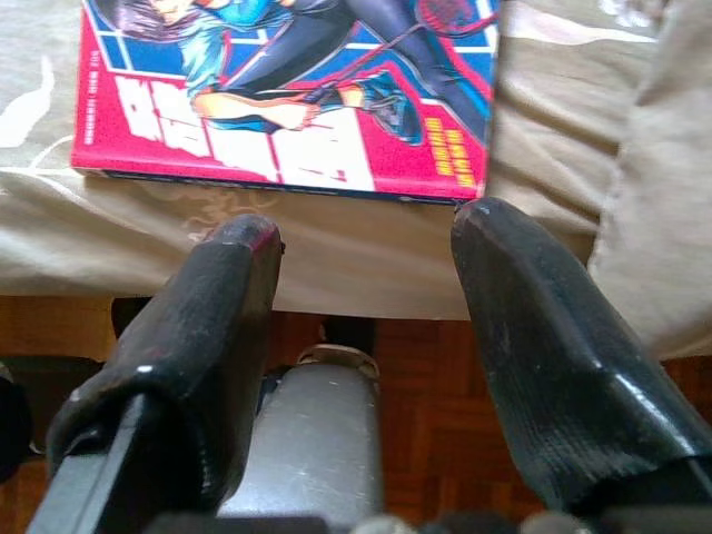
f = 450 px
How far does the camera sit from the spot at (255,67), in centimeters?
=> 22.8 centimetres
Estimate the distance from the camera to the spot at (244,33). Measure in centimeters.
=> 22.8 centimetres
I need to know if the spot at (159,33) is closer than 40 centimetres to the camera. (yes/no)
=> yes
So how far away from us is the spot at (476,78) in this picture, in centimeters?
=> 22.0 centimetres
